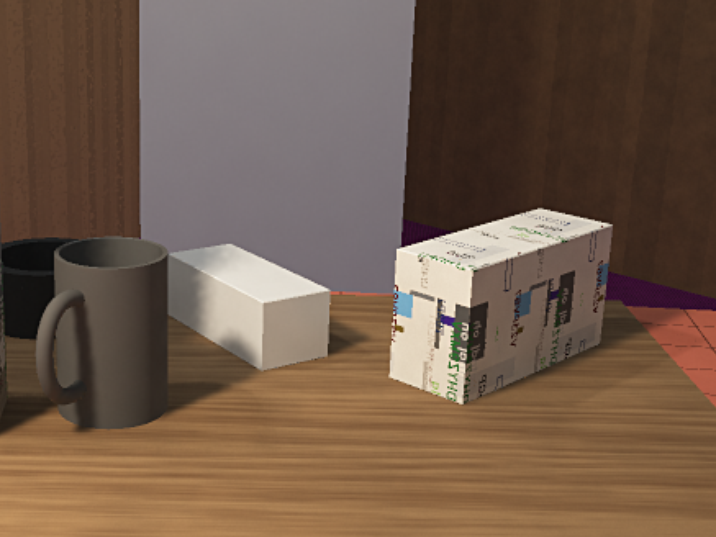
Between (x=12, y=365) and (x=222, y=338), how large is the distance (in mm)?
146

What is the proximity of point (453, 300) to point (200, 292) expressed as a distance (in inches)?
7.77

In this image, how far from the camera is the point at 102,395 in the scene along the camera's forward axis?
0.701m

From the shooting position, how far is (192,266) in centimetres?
86.2

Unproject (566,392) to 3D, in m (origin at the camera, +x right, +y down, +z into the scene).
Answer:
(0.135, 0.080, 0.802)

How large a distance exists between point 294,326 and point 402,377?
0.080 m

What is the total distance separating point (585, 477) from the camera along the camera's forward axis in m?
0.686

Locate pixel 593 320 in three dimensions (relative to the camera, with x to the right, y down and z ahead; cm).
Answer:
(16.7, 3.7, 87.6)

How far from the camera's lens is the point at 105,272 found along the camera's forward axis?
2.227 feet

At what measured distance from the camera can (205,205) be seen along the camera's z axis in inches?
87.68

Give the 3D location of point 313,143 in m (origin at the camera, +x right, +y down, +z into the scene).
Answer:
(-0.080, -0.228, 2.190)

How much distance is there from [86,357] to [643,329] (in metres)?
0.437

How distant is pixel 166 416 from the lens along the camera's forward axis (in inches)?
28.73

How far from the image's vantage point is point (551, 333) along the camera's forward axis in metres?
0.835

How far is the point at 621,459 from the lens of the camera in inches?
27.97

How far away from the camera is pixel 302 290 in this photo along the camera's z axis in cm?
81.9
